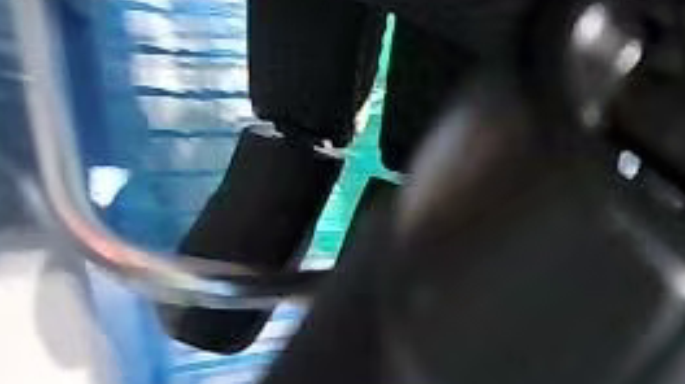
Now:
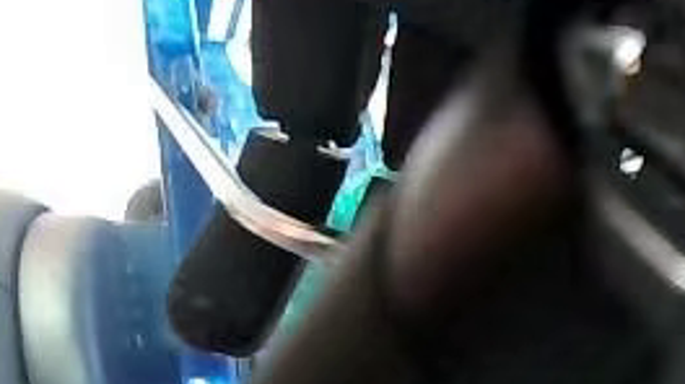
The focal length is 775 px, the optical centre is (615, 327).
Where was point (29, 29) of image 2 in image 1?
[35, 331]
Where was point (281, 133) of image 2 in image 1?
moved
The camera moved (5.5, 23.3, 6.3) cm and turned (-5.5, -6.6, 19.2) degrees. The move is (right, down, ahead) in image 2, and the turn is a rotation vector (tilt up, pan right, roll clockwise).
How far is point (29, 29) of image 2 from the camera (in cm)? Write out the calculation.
In image 1: (35, 331)
Lens distortion: small
With the camera's turn undone = (35, 331) rotated by (5.5, 6.6, -19.2) degrees = (184, 422)
Shift in y = 422 - 29 = 393 px
Pixels from centre = 422 - 327 = 95 px
Depth = (focal length * move down - pixels from centre * move ahead) / shift = (775 * 23.3 - 95 * 6.3) / 393 = (18057.5 - 598.5) / 393 = 17459 / 393 = 44.4 cm
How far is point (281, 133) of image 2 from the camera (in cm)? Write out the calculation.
In image 1: it moved, so can't triangulate
Estimated depth ≈ 13.1 cm
